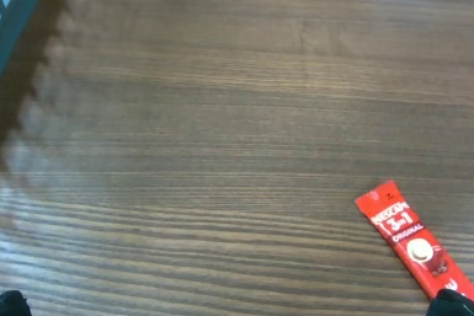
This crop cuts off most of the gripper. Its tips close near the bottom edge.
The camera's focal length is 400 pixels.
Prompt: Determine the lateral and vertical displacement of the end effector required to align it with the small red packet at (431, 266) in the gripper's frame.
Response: The sideways and vertical offset from the gripper's axis to the small red packet at (431, 266) is 0.133 meters to the right and 0.100 meters down.

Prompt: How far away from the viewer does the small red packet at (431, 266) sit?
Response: The camera sees the small red packet at (431, 266) at a depth of 0.263 meters.

